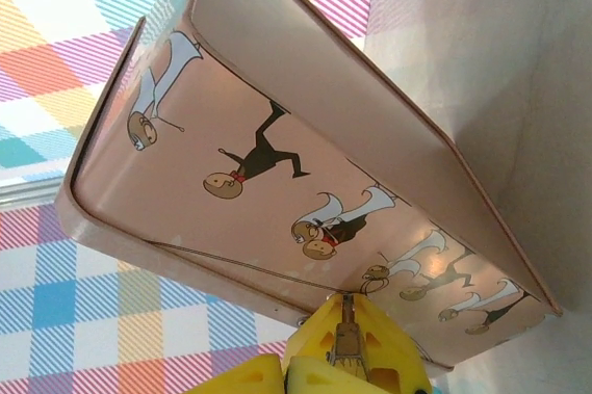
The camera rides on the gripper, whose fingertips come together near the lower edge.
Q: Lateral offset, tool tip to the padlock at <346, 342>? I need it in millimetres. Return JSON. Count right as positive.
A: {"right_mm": 20}
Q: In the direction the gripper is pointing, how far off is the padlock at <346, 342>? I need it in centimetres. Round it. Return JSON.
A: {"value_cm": 3}
